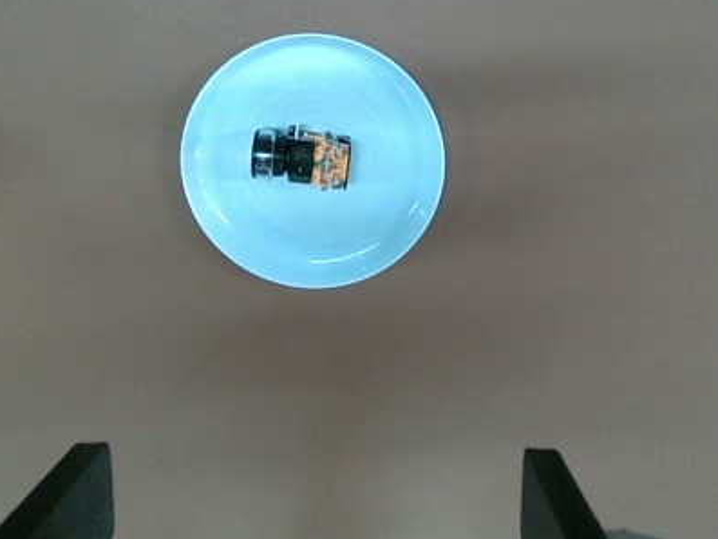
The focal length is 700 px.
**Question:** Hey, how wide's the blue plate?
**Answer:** 0.184 m

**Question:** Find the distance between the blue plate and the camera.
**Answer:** 0.520 m

